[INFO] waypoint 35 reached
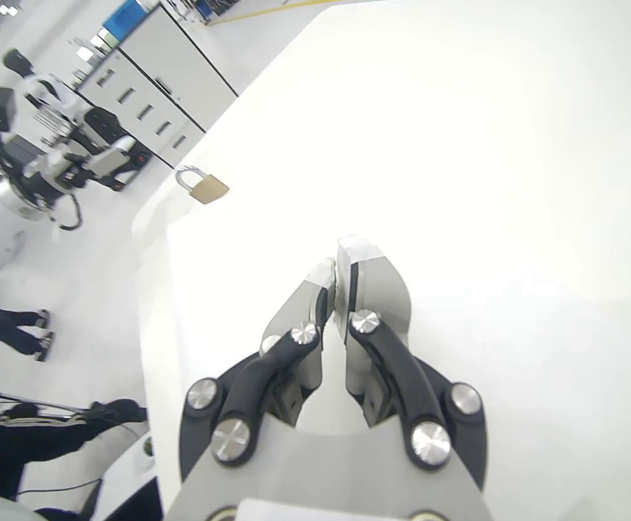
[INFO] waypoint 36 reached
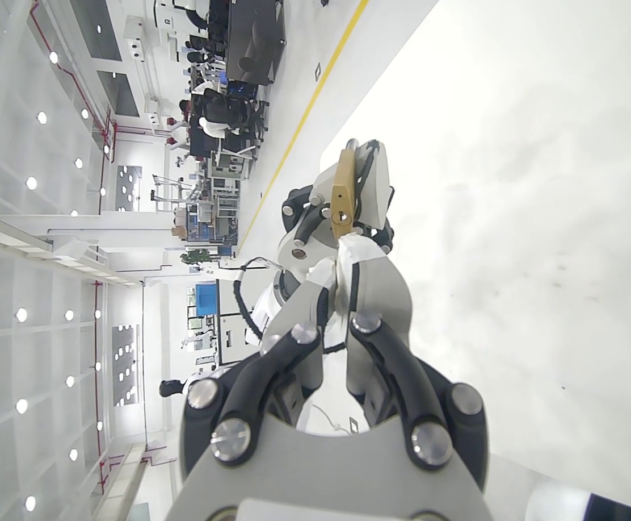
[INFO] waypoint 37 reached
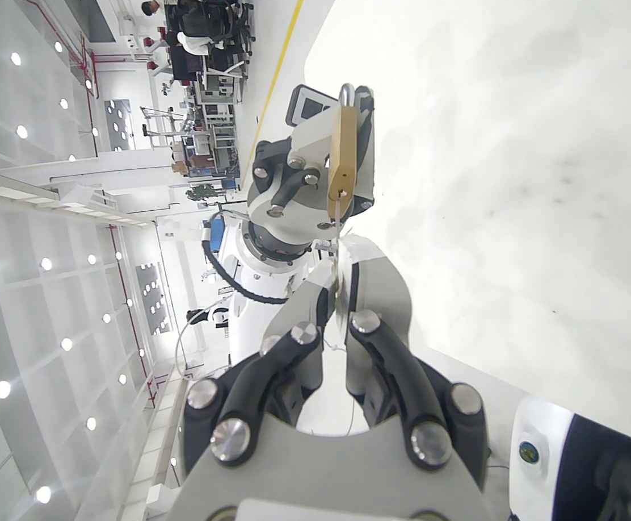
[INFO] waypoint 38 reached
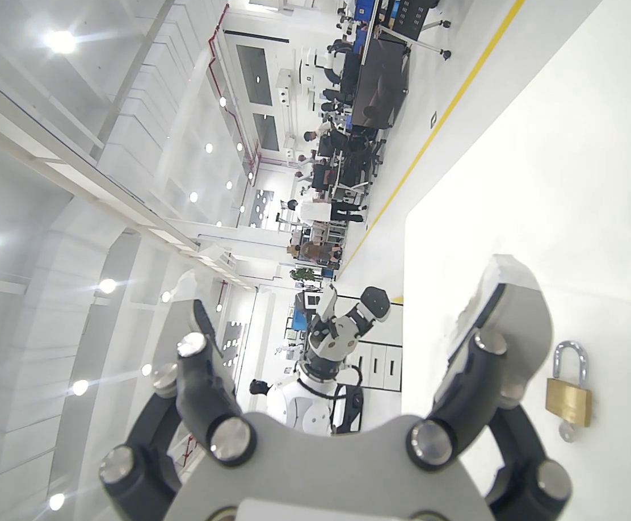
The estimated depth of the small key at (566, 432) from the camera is 24.6 cm.
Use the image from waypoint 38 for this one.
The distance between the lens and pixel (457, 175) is 53.5 cm.
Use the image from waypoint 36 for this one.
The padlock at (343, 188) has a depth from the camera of 13.7 cm.
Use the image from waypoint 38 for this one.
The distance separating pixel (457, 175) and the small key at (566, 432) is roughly 45.2 cm.
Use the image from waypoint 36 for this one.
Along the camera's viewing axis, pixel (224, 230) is 595.5 cm out.
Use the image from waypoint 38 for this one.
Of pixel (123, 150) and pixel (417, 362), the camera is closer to pixel (417, 362).
